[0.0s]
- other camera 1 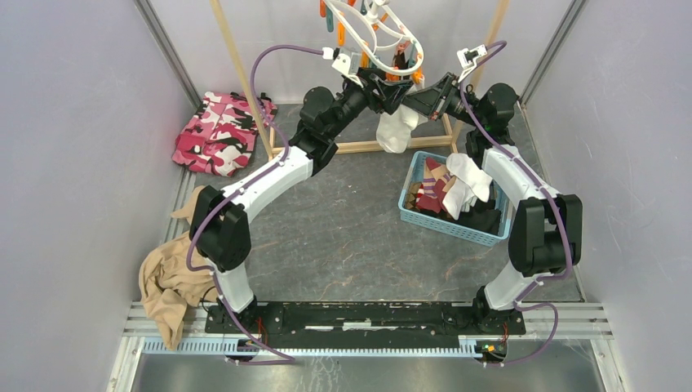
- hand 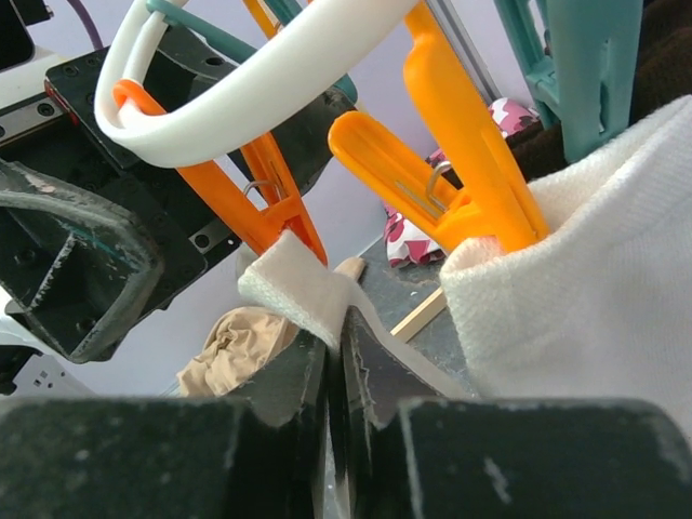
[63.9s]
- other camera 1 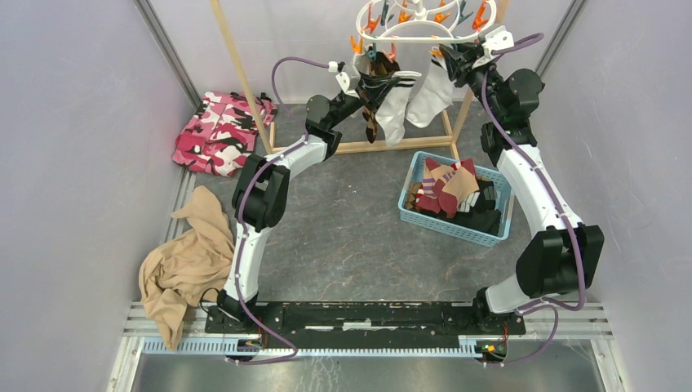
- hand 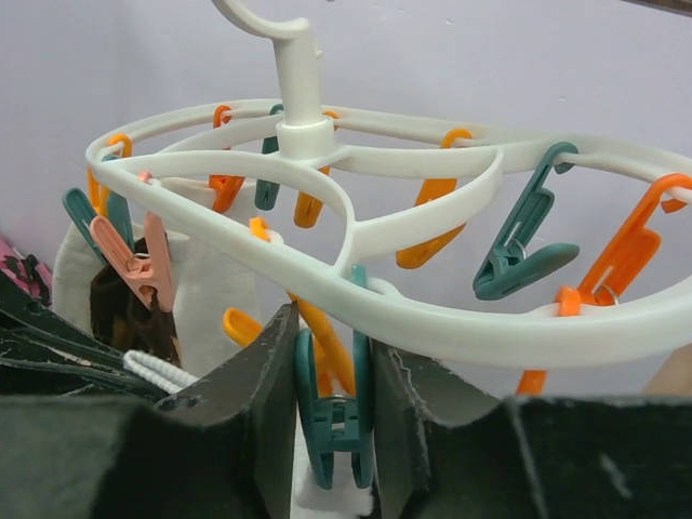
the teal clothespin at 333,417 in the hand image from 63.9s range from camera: 129 mm
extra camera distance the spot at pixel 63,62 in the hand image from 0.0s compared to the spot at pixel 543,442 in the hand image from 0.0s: 171 mm
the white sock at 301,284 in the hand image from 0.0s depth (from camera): 119 mm
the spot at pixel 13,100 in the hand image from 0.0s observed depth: 185 mm
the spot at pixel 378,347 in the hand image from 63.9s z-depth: 108 mm
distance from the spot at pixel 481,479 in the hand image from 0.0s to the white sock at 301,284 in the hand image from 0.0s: 91 mm
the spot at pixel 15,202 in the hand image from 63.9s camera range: 742 mm
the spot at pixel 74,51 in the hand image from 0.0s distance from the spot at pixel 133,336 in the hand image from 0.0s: 510 mm
